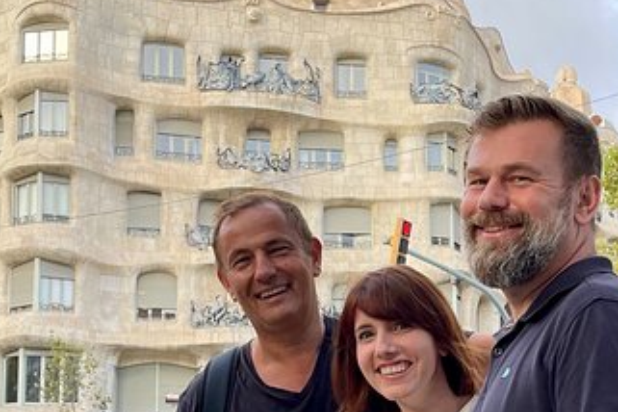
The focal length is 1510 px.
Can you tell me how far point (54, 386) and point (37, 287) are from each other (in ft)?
14.6

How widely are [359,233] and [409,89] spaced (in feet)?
18.6

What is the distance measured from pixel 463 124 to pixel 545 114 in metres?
54.7

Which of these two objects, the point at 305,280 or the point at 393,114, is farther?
the point at 393,114

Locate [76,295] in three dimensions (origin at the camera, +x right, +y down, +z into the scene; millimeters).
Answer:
(-7907, 3051, 51608)

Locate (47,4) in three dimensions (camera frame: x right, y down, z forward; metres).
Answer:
(-9.03, -6.94, 52.95)

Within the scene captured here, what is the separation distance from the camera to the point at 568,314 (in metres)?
1.77

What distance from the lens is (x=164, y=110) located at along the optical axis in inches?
2158

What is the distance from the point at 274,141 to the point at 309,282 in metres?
52.9

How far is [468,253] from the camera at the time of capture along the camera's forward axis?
200 centimetres

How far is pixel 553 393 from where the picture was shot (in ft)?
5.78

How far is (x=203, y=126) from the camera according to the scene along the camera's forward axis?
55149 millimetres

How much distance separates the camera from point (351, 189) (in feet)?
180

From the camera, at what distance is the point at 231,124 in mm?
55253

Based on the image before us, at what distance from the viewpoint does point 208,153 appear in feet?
180

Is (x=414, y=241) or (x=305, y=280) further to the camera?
(x=414, y=241)

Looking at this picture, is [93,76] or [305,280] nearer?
[305,280]

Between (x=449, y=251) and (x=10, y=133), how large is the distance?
15.9 metres

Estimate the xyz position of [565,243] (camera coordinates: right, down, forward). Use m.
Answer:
(0.32, 0.05, 1.89)

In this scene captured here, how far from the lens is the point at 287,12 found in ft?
186

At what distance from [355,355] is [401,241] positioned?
18.5 m
